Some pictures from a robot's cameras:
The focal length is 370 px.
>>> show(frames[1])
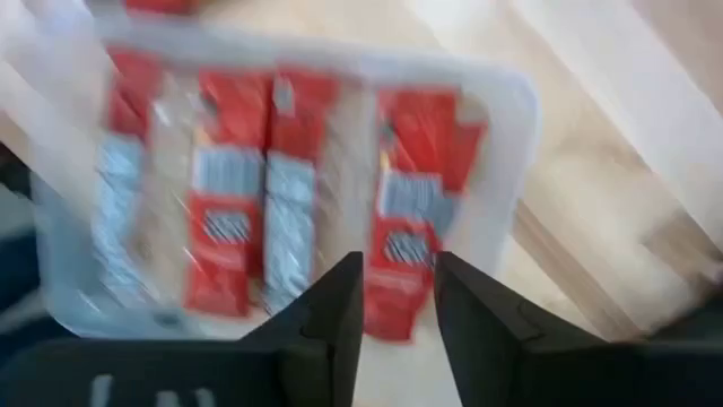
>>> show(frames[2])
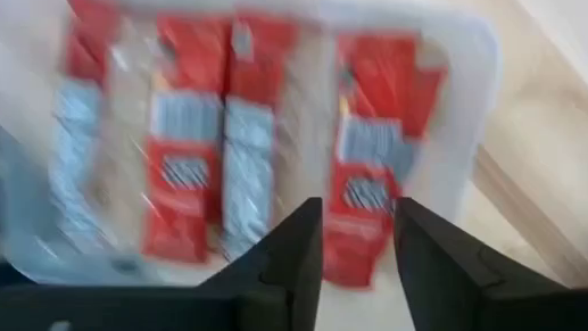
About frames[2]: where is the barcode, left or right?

left

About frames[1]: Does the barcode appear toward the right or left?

left

